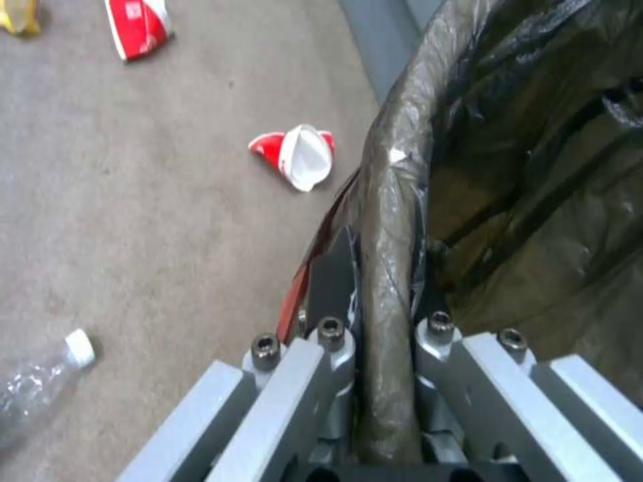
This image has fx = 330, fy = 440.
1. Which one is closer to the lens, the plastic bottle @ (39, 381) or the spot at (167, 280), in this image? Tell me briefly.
The closer one is the plastic bottle @ (39, 381).
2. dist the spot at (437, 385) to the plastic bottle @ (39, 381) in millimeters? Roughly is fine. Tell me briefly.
Straight line: 422 millimeters.
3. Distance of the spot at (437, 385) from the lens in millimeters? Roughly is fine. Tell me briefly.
Maybe 95 millimeters.
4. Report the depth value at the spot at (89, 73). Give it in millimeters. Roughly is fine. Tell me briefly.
Depth: 531 millimeters.
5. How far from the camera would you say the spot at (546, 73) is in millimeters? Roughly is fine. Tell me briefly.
It's roughly 179 millimeters from the lens.
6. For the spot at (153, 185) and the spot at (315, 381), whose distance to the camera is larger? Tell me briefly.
Probably the spot at (153, 185).
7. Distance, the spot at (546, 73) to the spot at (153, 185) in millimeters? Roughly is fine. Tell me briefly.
Around 483 millimeters.
